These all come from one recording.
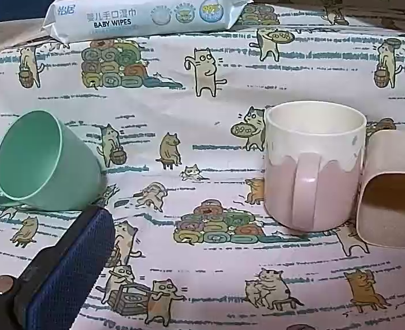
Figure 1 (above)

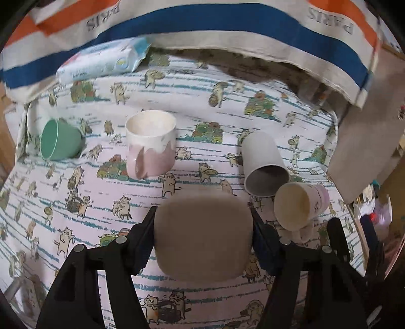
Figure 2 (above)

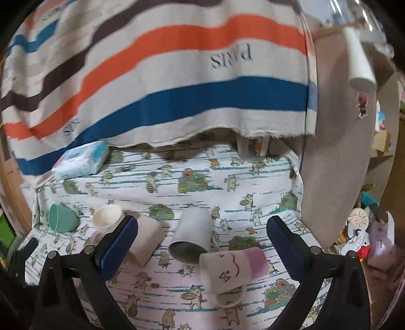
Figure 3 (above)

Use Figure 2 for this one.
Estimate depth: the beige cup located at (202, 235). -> 0.088 metres
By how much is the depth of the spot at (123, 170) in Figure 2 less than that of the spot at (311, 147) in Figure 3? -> 0.053 metres
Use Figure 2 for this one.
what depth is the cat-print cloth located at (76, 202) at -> 0.197 metres
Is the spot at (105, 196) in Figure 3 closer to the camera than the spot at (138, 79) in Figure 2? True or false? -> False
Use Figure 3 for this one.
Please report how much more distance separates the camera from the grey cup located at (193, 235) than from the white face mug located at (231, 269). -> 0.066 metres
